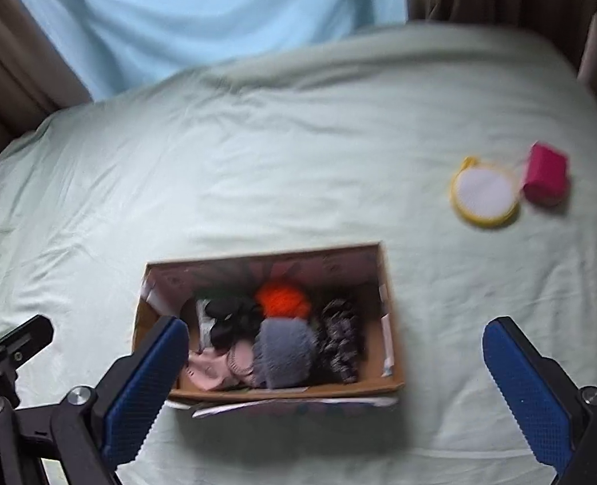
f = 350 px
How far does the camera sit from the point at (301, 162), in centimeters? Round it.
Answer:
Estimated at 60 cm.
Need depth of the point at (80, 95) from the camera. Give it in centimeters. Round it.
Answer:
106 cm.
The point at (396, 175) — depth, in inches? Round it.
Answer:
Estimated at 21 in.
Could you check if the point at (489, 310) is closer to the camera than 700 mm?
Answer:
Yes.
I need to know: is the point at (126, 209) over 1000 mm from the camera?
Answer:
No.
